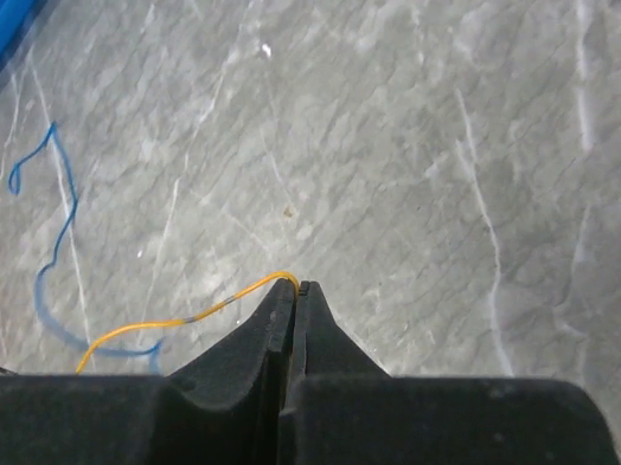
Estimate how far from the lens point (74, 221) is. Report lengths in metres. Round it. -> about 0.31 m
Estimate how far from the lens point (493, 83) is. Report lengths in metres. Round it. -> about 0.21 m
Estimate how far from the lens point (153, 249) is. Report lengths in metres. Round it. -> about 0.28 m
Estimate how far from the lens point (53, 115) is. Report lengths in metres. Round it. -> about 0.32 m
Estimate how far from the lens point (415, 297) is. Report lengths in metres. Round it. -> about 0.22 m
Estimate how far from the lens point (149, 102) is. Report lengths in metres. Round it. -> about 0.29 m
